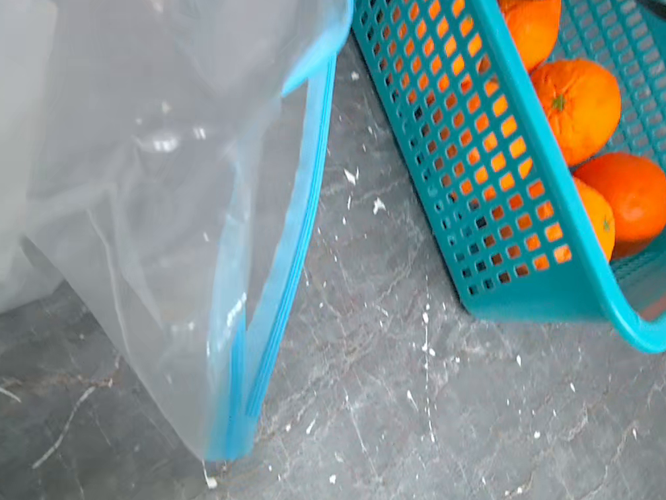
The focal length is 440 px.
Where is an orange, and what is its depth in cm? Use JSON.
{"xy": [579, 92], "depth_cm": 30.6}
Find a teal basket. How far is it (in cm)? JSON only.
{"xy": [513, 233], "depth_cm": 23.3}
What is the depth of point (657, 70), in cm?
34.1
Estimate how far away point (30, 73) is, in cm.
19.8
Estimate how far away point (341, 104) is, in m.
0.288
